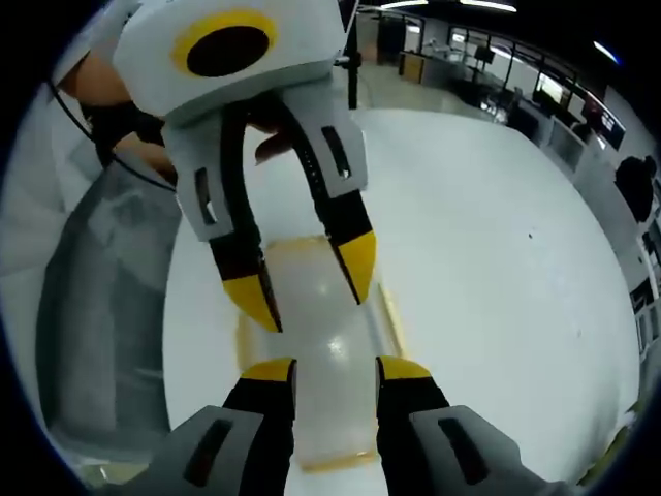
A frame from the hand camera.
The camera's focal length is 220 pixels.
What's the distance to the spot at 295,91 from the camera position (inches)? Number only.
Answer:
3.0
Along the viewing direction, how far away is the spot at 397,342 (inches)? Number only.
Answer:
8.0
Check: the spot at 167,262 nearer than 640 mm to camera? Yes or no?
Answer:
yes
